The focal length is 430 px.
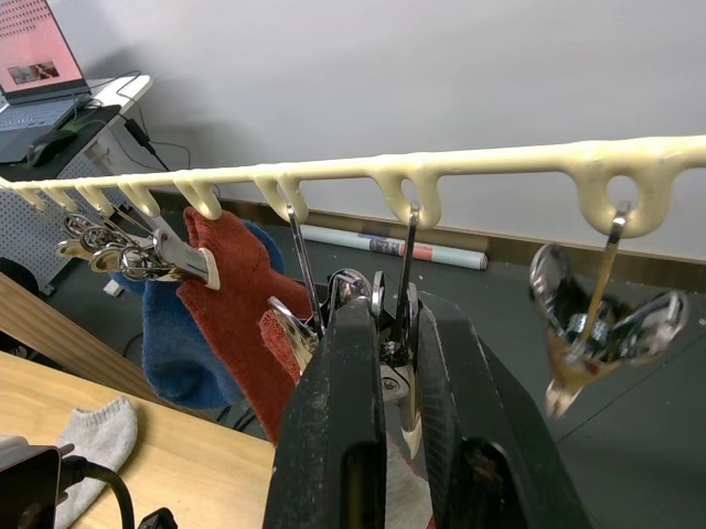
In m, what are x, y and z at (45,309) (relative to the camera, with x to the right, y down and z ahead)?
(-0.377, 0.058, 0.526)

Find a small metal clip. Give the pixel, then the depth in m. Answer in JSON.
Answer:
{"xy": [388, 320], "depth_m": 0.101}

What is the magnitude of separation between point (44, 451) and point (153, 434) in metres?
0.249

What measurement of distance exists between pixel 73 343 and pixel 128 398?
0.206 meters

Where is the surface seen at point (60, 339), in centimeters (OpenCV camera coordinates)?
(-37.5, 10.0, 54.9)

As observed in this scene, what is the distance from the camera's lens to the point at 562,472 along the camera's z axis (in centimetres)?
6.0

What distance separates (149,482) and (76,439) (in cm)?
9.9

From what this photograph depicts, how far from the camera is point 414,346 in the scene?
0.096 meters

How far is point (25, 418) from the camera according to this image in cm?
45.7

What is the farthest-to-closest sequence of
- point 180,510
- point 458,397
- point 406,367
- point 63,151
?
point 63,151 > point 180,510 > point 406,367 > point 458,397

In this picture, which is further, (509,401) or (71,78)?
(71,78)

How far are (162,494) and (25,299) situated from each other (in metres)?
0.299

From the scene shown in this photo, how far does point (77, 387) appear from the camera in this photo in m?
0.464

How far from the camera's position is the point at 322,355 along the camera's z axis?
75mm

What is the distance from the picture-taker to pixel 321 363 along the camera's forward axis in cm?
7.3

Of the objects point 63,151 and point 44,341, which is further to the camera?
point 63,151

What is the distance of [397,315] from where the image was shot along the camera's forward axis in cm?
10.0

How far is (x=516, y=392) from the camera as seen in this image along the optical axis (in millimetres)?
67
